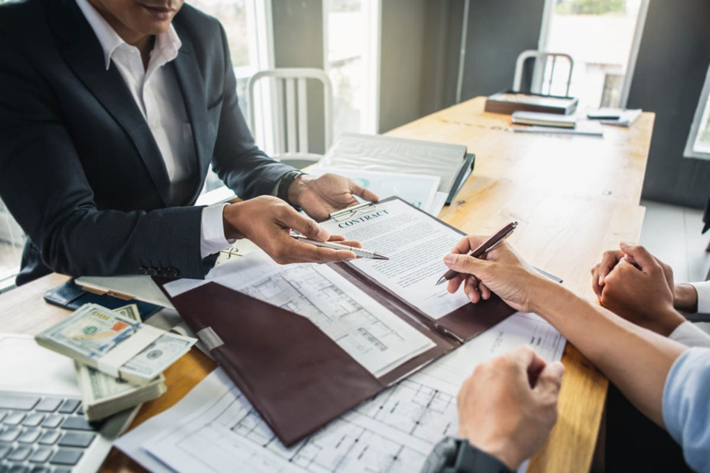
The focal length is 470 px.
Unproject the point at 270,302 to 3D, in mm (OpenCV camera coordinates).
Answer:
(-132, 103, 740)

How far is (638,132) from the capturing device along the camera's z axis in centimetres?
219

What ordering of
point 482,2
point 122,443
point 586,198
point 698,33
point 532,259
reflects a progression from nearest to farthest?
point 122,443 → point 532,259 → point 586,198 → point 698,33 → point 482,2

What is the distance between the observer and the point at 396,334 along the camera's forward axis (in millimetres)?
682

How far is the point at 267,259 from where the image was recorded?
86cm

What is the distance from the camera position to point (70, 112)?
0.95 m

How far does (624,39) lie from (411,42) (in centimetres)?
172

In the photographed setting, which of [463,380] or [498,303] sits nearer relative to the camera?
[463,380]

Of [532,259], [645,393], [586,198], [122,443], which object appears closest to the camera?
[122,443]

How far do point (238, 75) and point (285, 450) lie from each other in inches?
112

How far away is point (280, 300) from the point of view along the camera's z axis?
0.75 meters

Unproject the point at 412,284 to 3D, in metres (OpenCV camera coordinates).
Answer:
(0.10, 0.08, 0.81)

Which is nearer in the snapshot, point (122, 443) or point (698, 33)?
point (122, 443)

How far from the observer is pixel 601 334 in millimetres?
677

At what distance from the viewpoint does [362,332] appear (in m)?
0.68

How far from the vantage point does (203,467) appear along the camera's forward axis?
0.49 metres

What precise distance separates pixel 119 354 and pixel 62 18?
0.78 m

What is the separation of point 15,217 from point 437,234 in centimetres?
82

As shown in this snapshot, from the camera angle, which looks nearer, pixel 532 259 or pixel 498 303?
pixel 498 303

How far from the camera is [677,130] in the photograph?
362 cm

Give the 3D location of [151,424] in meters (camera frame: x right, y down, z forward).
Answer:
(-0.24, 0.22, 0.55)

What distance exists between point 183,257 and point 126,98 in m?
0.44

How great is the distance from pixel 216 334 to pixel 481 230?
0.70 metres
